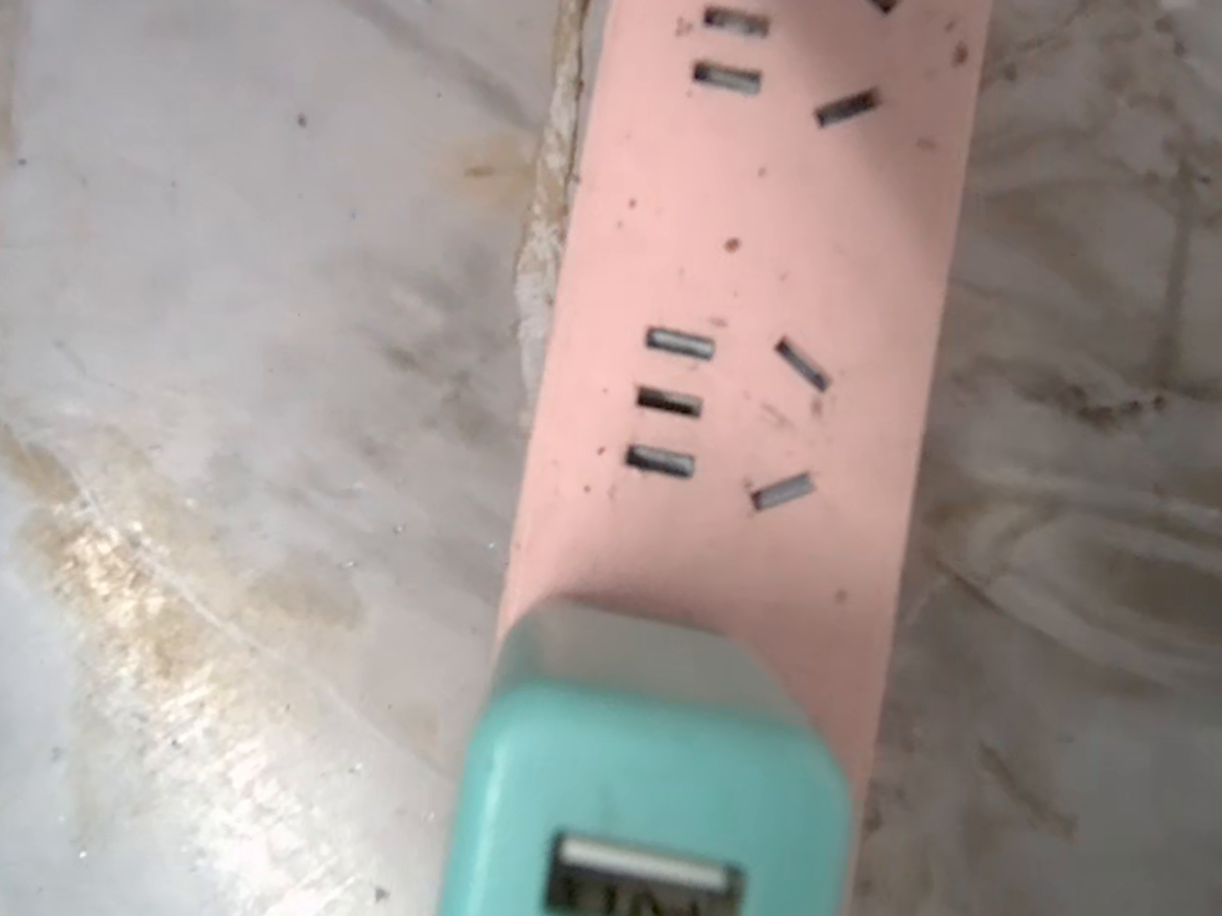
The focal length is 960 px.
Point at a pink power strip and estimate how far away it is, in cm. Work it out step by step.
Location: (777, 138)
Edges: (561, 271), (938, 329)
Apparent size = √((938 − 561)² + (329 − 271)²) = 381 px
Physical size ≈ 4.2 cm
Distance = focal length × physical size / apparent size = 960 × 4.2 / 381 = 10.6 cm
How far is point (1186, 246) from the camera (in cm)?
14.8
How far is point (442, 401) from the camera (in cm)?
14.4
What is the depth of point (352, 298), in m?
0.144
